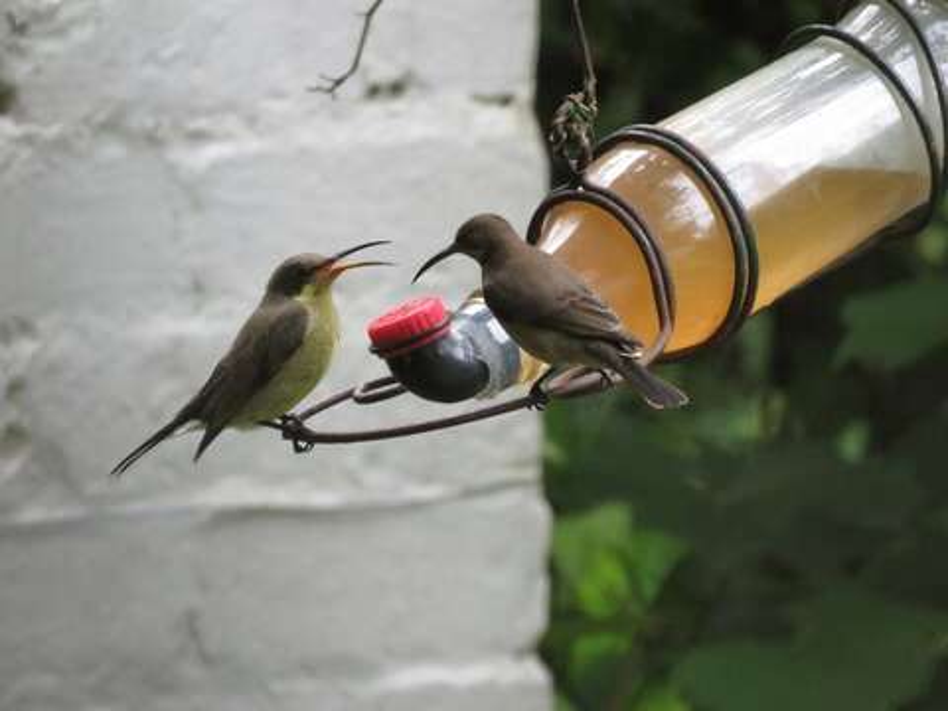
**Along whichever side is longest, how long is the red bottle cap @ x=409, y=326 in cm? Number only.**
2.7

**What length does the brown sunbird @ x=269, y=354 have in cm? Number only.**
12.4

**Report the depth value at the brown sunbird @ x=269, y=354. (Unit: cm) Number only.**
106.6

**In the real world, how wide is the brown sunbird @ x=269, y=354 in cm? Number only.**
3.3

